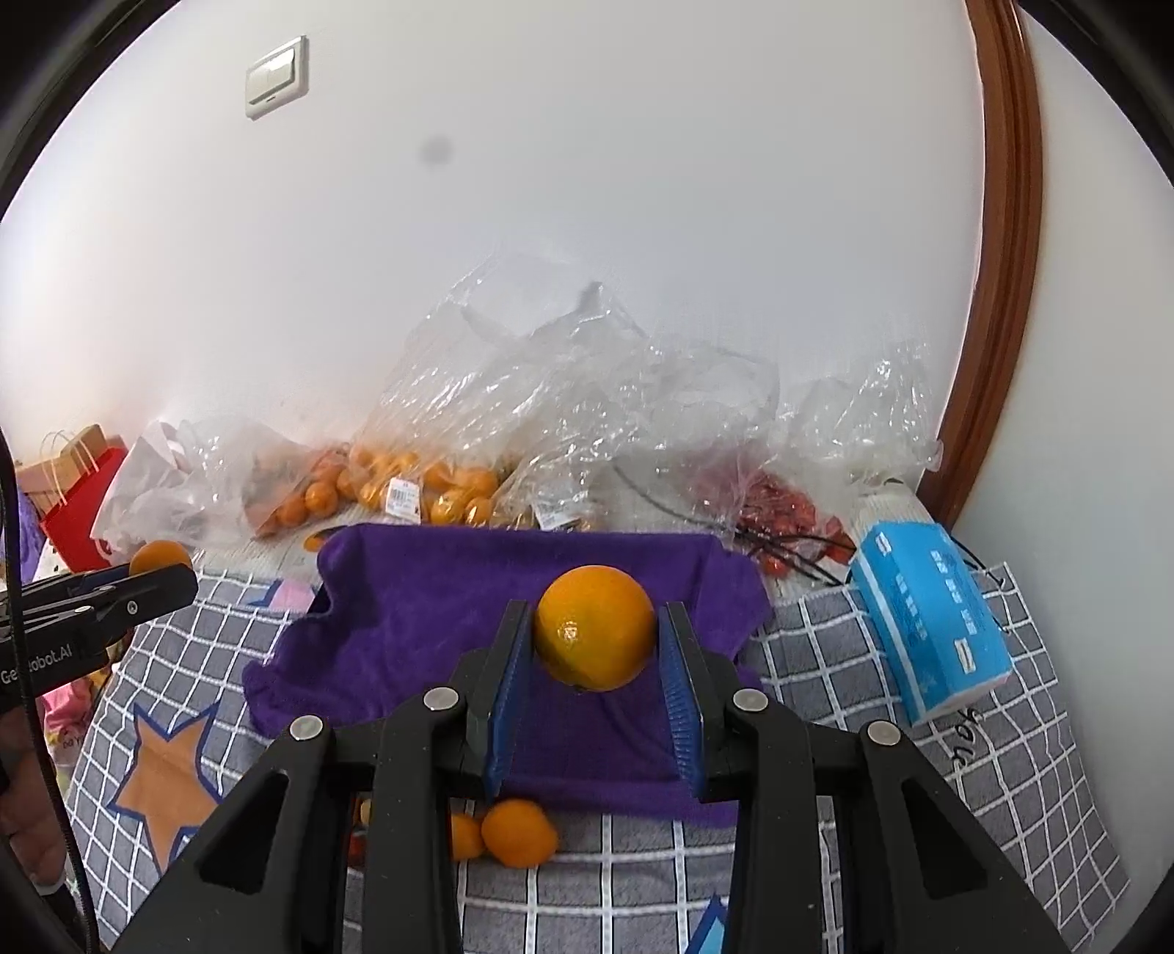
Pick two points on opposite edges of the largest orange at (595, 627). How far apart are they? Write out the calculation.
True span ≈ 3.3 cm
Edges: (580, 688), (610, 567)
Span in pixels = sqrt((610 - 580)^2 + (688 - 567)^2) = 125 px
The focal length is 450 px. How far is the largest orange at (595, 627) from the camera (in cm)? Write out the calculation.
Depth = focal length * true span / span in pixels = 450 * 3.3 / 125 = 11.9 cm
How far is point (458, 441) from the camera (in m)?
0.42
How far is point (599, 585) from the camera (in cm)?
11.5
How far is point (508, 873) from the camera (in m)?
0.19
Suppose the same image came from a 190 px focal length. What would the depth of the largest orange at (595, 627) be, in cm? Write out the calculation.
Depth = focal length * true span / span in pixels = 190 * 3.3 / 125 = 5.0 cm
